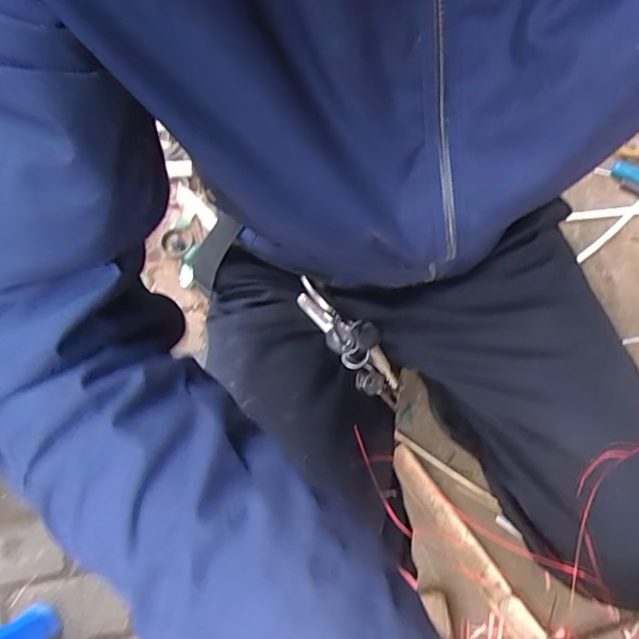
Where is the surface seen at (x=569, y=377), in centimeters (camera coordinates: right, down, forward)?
(23.2, 5.4, 45.6)

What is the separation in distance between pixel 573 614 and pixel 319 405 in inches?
24.41

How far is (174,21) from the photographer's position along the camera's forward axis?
0.171 meters

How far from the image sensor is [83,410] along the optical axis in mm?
183

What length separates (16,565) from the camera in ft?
3.425

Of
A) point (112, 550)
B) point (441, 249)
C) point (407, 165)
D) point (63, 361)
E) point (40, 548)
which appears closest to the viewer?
point (112, 550)

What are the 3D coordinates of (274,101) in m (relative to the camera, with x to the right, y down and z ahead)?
(-0.018, -0.088, 0.202)

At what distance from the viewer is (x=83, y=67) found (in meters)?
0.177

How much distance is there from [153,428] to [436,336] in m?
0.332

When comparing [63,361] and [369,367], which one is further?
[369,367]

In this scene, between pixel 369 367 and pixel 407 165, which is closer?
pixel 407 165

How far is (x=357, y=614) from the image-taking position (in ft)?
0.487

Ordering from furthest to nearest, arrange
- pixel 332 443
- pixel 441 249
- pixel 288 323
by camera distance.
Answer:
pixel 288 323 → pixel 332 443 → pixel 441 249

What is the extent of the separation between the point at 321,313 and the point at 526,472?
9.60 inches

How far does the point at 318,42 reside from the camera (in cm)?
19.6

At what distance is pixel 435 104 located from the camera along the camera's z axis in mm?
232

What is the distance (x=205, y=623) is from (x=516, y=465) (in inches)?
15.21

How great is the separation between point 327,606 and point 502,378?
35.5 cm

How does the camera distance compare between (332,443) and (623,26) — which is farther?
(332,443)

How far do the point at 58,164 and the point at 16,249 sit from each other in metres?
0.037

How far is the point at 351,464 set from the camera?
0.436 metres

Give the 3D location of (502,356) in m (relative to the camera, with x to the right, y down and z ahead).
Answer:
(0.173, 0.035, 0.464)

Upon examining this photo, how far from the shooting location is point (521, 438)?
18.18 inches
